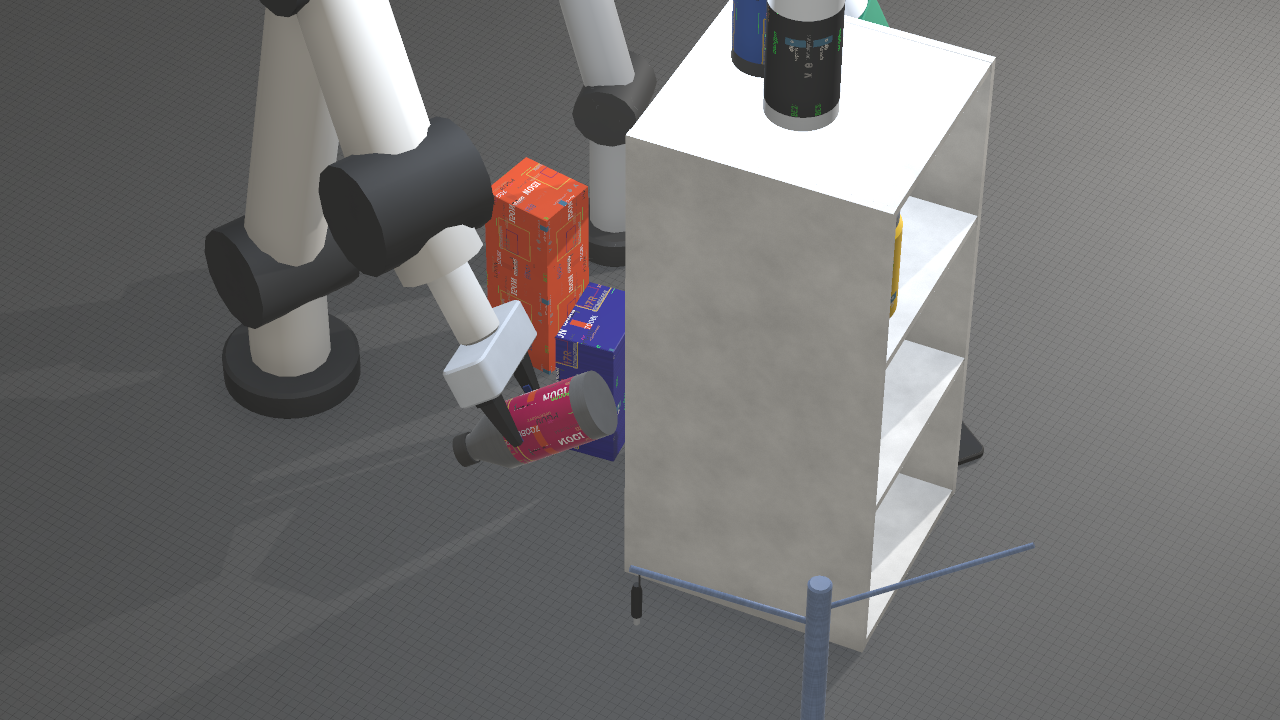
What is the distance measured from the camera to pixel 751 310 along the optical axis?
3010mm

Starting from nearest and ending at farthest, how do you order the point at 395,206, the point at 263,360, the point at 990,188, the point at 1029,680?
the point at 395,206
the point at 1029,680
the point at 263,360
the point at 990,188

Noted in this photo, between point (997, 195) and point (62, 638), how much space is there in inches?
45.35

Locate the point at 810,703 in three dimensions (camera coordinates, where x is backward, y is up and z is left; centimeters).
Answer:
(-297.1, -29.9, -14.8)

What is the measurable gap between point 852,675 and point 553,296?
523mm

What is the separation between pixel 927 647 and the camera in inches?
127.24

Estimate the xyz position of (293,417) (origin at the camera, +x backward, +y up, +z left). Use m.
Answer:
(-3.457, -0.058, 0.351)

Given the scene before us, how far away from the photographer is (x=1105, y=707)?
10.421ft

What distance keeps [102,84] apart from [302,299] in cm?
61.8

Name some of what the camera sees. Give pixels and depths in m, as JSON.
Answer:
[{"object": "bottle", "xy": [544, 423], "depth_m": 3.067}]

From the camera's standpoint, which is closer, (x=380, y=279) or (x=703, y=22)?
(x=380, y=279)

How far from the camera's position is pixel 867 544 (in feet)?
10.272

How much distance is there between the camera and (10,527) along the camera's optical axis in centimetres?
334.5

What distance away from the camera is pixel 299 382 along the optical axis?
3.452 m

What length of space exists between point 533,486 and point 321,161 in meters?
0.401

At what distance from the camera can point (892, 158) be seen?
115.07 inches

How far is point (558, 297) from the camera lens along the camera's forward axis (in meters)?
3.461

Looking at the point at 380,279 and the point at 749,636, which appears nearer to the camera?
the point at 749,636
